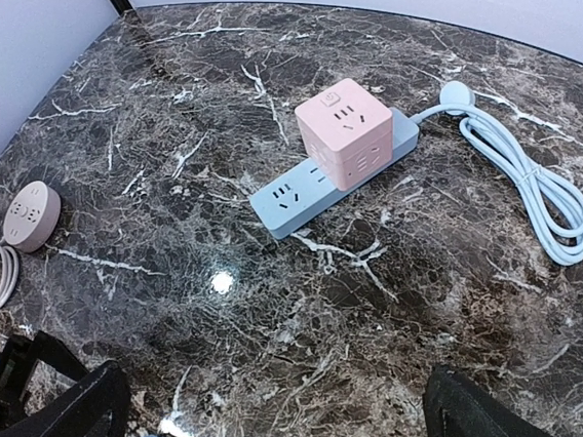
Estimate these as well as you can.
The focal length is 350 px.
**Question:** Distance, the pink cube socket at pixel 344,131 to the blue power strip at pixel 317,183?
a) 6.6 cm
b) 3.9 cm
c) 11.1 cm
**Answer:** a

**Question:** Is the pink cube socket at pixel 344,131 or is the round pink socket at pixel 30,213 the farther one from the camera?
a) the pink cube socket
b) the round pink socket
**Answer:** b

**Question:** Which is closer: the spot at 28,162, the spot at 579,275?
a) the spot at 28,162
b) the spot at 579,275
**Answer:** b

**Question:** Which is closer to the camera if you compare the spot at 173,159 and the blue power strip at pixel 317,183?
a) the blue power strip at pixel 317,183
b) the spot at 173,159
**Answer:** a

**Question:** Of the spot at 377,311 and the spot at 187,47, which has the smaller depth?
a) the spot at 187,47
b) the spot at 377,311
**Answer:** b

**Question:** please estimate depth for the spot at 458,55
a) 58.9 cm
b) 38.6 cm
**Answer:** b

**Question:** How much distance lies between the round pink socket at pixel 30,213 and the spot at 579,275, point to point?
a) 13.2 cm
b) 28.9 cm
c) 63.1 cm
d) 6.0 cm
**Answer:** c

